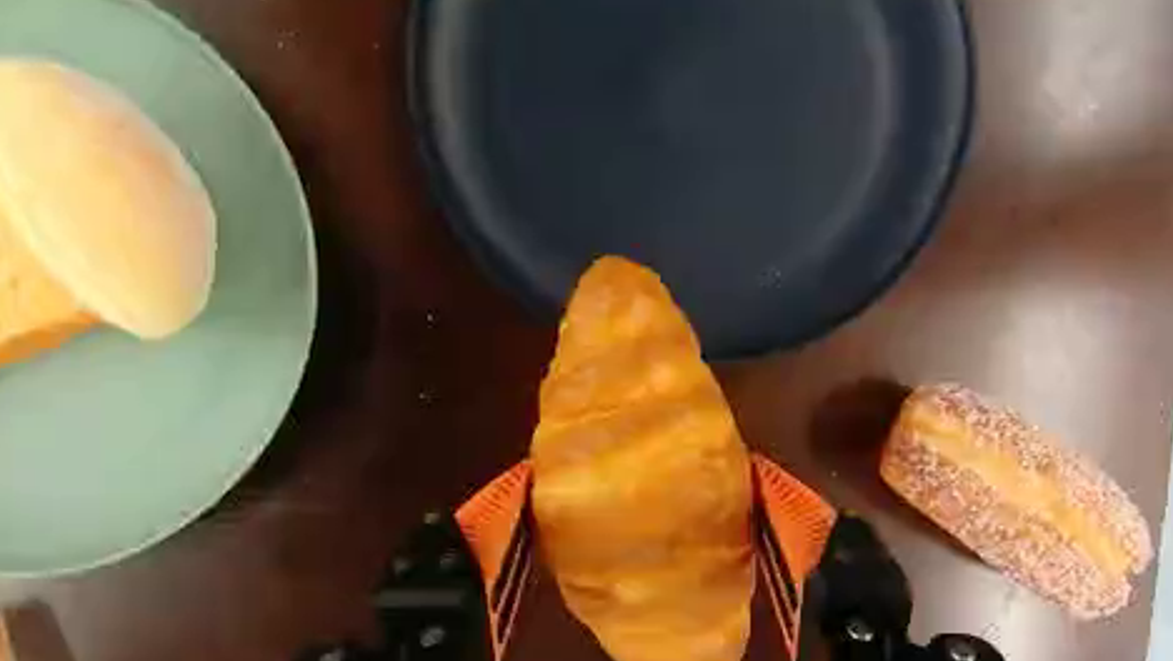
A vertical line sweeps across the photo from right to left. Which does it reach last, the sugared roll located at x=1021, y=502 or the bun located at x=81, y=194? the bun
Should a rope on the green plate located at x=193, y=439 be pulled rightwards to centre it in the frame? yes
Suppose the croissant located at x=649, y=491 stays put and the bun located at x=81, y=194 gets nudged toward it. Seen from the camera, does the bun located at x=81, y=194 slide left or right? right
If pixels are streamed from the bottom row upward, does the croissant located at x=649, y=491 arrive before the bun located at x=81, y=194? yes
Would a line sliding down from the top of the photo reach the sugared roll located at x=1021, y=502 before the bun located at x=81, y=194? no
